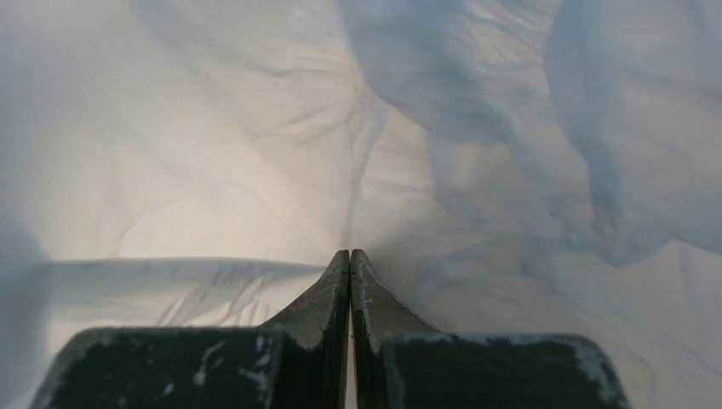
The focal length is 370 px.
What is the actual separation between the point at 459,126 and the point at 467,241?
50 millimetres

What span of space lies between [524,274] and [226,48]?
0.620ft

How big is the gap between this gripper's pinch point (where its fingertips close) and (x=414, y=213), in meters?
0.032

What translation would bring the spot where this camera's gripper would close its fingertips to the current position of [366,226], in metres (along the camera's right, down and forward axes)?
(0.006, -0.012, 0.010)

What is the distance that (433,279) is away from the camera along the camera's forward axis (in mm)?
149

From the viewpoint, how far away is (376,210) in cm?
15.9

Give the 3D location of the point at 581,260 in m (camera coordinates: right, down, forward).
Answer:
(0.082, 0.020, 0.136)

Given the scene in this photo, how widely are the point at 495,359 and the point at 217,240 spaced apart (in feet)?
0.541

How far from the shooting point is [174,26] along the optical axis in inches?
8.57

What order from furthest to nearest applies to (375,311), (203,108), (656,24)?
(203,108) → (656,24) → (375,311)

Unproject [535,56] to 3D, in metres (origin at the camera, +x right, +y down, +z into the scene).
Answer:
(0.078, -0.067, 0.163)

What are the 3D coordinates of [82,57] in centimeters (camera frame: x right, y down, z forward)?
(-17.2, -9.2, 22.4)

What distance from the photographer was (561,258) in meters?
0.138

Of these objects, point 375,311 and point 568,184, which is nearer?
point 375,311

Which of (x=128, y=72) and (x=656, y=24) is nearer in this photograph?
(x=656, y=24)

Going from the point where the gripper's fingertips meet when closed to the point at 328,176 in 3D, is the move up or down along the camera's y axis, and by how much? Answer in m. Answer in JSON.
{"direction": "up", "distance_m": 0.034}

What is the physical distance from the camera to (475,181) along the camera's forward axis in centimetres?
15.0

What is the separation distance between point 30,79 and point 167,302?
0.174 meters

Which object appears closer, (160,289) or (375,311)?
(375,311)

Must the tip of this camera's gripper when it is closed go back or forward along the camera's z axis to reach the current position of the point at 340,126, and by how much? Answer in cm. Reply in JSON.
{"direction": "forward", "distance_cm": 2.3}

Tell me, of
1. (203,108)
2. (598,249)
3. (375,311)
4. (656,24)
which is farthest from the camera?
(203,108)

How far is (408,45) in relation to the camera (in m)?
0.174

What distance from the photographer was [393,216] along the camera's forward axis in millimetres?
157

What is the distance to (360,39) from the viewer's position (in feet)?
0.586

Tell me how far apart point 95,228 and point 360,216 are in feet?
0.466

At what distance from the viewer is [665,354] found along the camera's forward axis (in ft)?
0.394

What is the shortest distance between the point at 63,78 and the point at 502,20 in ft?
0.828
